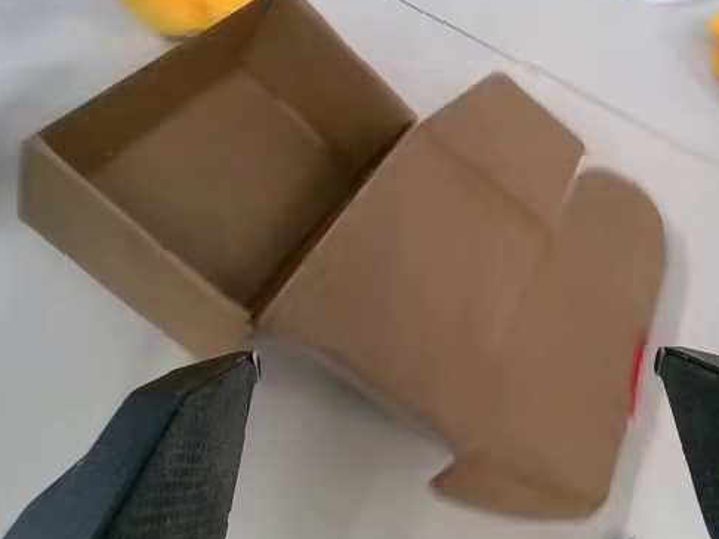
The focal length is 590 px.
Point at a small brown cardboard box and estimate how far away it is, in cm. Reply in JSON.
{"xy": [484, 283], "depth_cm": 26.9}
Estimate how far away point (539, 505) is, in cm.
21.1
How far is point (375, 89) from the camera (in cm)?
29.2
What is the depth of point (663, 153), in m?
0.355
